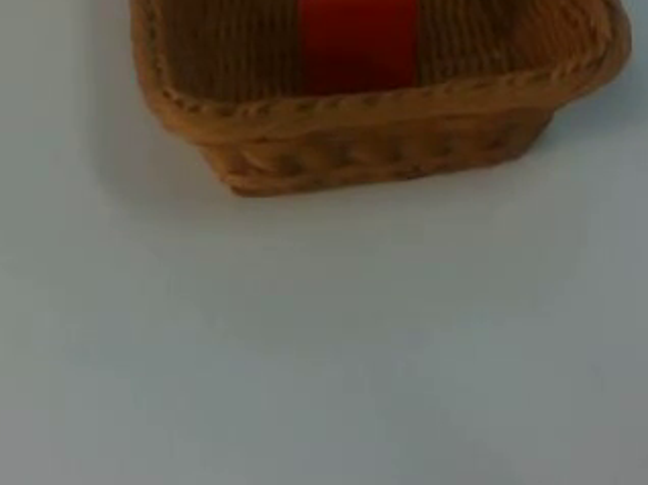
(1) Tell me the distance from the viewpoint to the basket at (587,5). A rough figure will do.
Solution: Somewhere near 0.52 metres.
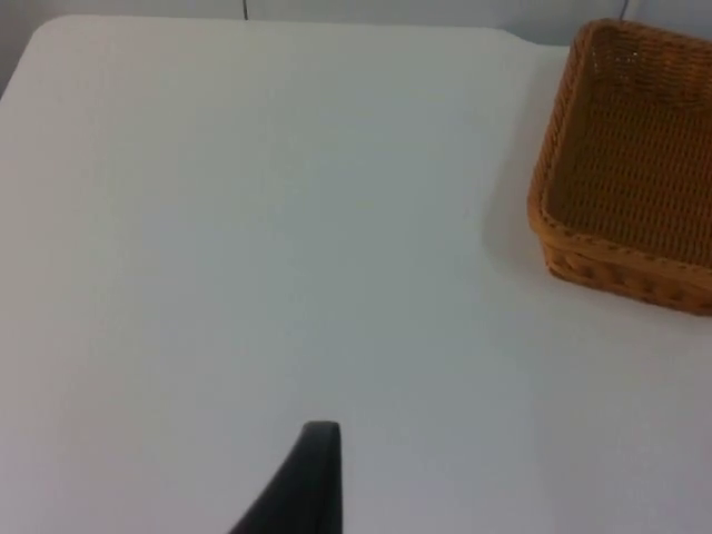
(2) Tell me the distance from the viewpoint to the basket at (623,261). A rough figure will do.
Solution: Somewhere near 0.46 metres.
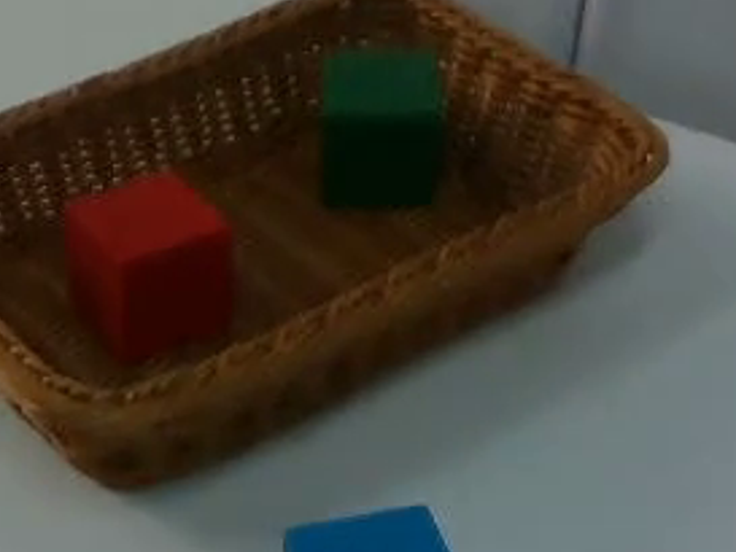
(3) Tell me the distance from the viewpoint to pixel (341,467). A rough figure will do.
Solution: Somewhere near 0.61 metres.
